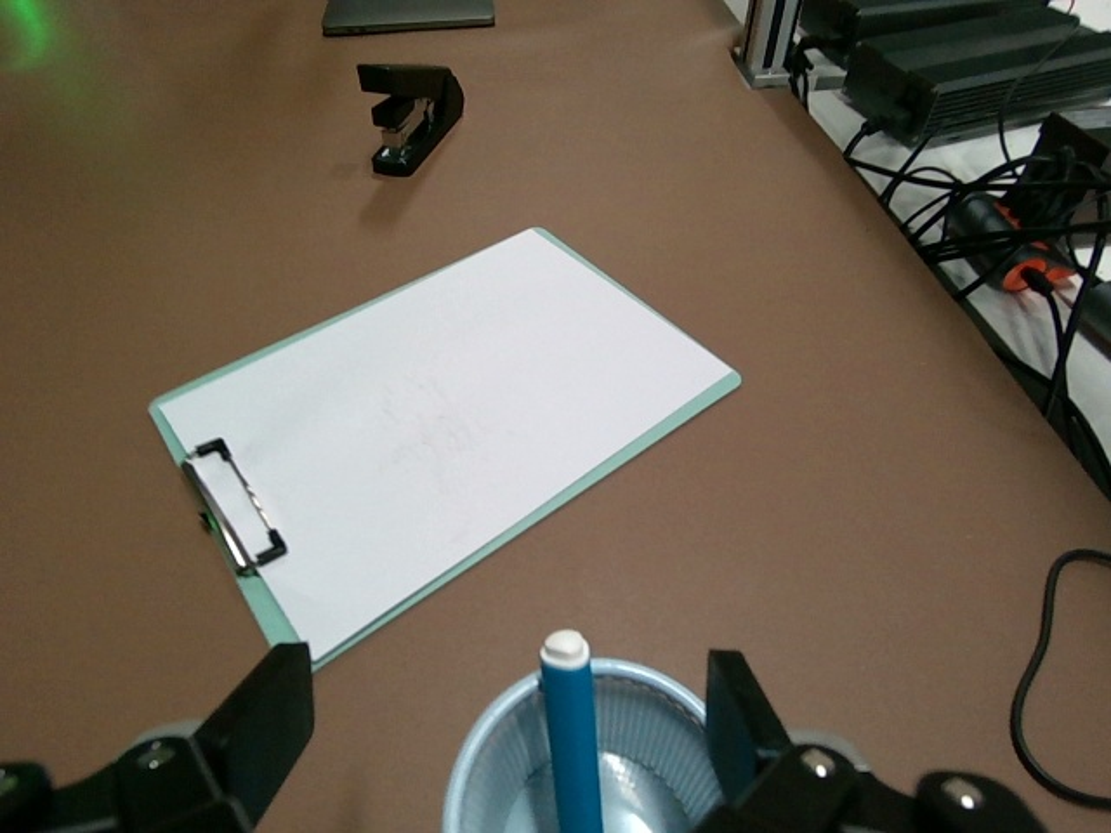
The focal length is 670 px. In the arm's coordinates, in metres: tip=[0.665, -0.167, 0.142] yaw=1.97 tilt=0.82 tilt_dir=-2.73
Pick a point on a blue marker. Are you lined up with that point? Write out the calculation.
Blue marker: at (568, 738)
Spot straight below the gripper: (531, 752)
Gap right in the picture: about 0.012 m
Gap up in the picture: about -0.004 m
Picture right, in the arm's axes = (cos(yaw), sin(yaw)) = (cos(1.97), sin(1.97)) = (-0.389, 0.921)
Picture up, in the arm's axes = (-sin(yaw), cos(yaw)) = (-0.921, -0.389)
Move = gap right * picture right + gap up * picture up = 0.012 * (-0.389, 0.921) + (-0.004) * (-0.921, -0.389) = (-0.001, 0.013) m
New position = tip + move = (0.665, -0.167) + (-0.001, 0.013) = (0.664, -0.154) m
Distance to move = sqrt((-0.001)^2 + 0.013^2) = 0.013 m
Lined up (within 0.02 m)? 0.013 < 0.02, so yes
